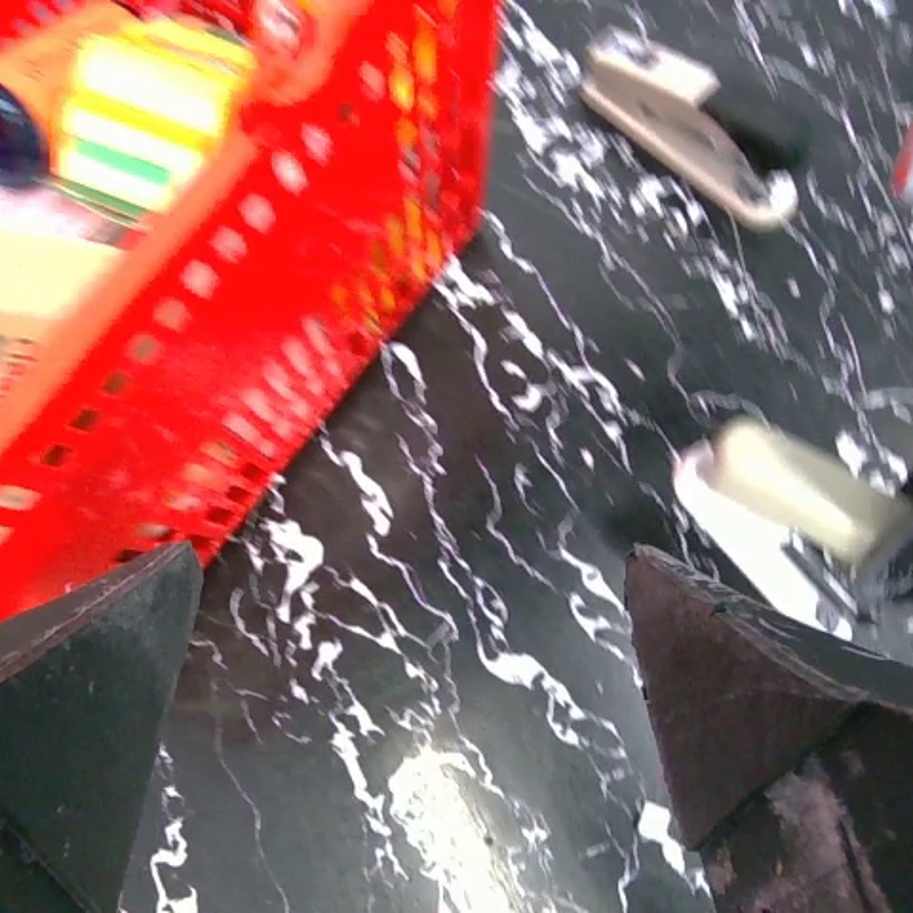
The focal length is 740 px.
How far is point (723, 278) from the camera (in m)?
0.432
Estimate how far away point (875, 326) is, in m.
0.410
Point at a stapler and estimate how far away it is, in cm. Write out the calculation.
Pixel: (714, 128)
Opposite edges: (598, 38), (796, 188)
Apparent span = √((796 − 598)² + (188 − 38)²) = 248 px
Actual span ≈ 15.0 cm
Depth = focal length × actual span ÷ apparent span = 740 × 15.0 ÷ 248 = 44.8 cm
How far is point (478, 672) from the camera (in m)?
0.396
